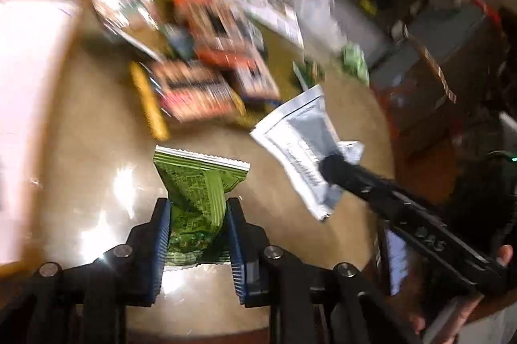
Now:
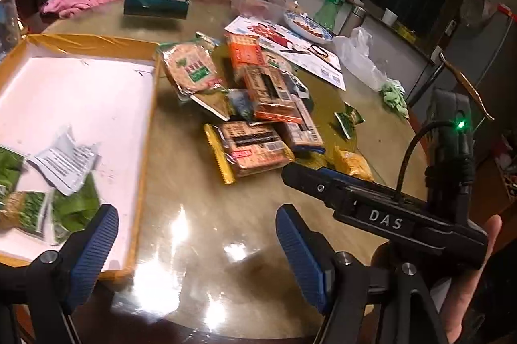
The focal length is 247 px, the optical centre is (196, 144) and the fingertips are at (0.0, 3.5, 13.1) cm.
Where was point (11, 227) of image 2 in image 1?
out of view
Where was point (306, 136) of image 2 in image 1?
[259, 85]
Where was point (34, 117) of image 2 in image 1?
out of view
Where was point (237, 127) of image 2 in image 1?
[174, 69]
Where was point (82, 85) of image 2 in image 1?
[0, 29]
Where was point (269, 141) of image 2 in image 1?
[214, 86]
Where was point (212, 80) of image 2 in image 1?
[147, 15]
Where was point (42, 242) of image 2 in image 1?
out of view
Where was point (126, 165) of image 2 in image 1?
[31, 117]
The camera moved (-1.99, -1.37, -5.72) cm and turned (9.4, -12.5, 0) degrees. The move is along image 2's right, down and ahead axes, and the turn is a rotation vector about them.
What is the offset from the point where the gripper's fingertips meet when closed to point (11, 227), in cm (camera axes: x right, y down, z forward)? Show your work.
Same point in image 1: out of view, so can't triangulate
Depth ≈ 17.3 cm
Right of the camera ≈ -17.3 cm
Down from the camera ≈ 7.8 cm
From the fingertips = (right, down, depth) − fingertips = (-17.3, 7.8, 17.3) − (0.0, 3.5, 13.1) = (-17.3, 4.3, 4.2) cm
Would closing now pinch that exact spot? no
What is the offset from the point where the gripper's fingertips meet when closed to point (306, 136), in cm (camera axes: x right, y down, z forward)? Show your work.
Same point in image 1: (259, 85)
Lens distortion: too large to triangulate
Depth ≈ 31.5 cm
Right of the camera ≈ 15.1 cm
Down from the camera ≈ -1.1 cm
From the fingertips = (right, down, depth) − fingertips = (15.1, -1.1, 31.5) − (0.0, 3.5, 13.1) = (15.1, -4.6, 18.4) cm
Would closing now pinch that exact spot? no
